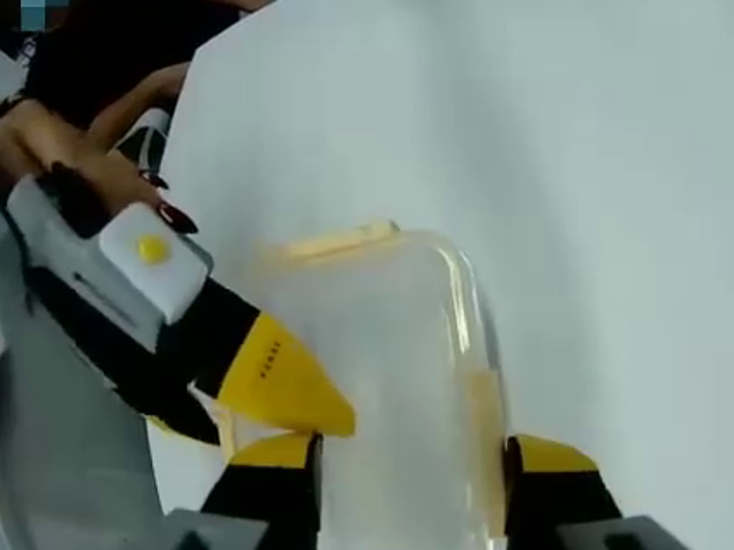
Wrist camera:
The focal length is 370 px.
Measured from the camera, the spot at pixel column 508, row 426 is 0.166 m away.
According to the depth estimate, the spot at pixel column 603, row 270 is 0.165 m from the camera.
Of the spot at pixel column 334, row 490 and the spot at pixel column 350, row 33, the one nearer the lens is the spot at pixel column 334, row 490.
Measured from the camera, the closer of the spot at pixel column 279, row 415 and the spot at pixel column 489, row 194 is the spot at pixel column 279, row 415.
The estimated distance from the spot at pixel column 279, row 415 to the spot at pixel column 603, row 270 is 0.170 m.
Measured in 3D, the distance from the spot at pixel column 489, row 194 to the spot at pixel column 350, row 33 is 0.223 m.
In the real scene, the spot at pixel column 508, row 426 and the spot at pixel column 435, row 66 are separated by 0.251 m, point to point.
